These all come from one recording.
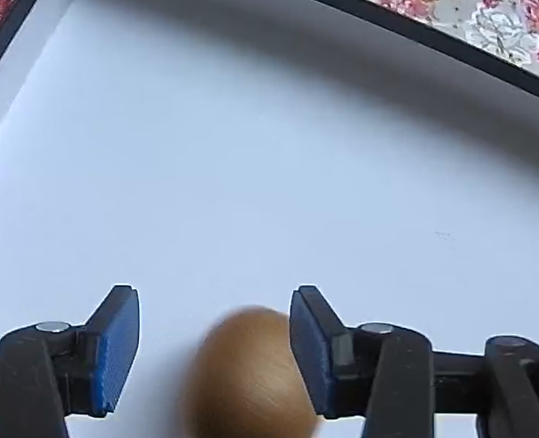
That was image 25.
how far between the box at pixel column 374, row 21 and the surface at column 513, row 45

9.7 centimeters

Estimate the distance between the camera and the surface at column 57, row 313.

22.6 centimeters

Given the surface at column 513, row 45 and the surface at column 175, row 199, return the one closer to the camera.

The surface at column 175, row 199

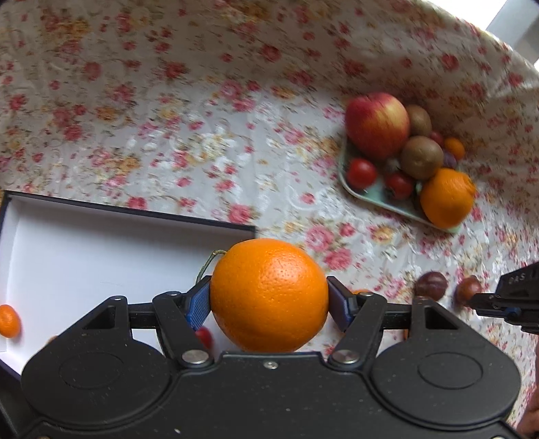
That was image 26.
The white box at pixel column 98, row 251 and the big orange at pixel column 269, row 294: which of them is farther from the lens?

The white box

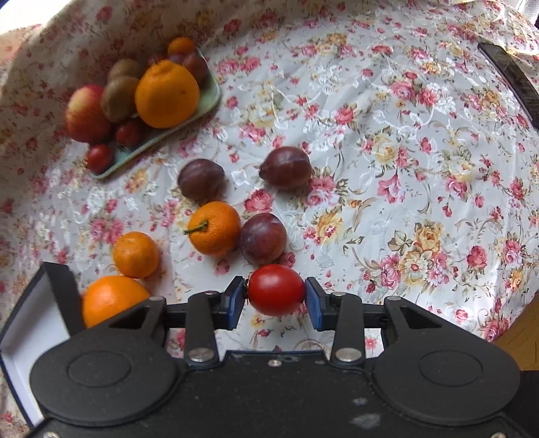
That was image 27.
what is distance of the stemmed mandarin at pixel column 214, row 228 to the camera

17.4 centimeters

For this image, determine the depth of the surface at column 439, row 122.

20.1 centimeters

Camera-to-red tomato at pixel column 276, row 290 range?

12.0 centimeters

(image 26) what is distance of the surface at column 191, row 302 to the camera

10.2 centimeters

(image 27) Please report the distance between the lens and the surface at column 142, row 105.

19.0 centimeters

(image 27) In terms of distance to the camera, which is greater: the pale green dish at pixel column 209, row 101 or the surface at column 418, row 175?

The pale green dish at pixel column 209, row 101

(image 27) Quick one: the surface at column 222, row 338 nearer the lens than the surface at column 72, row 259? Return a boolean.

True

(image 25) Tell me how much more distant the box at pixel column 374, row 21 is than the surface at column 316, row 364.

12.1 centimeters

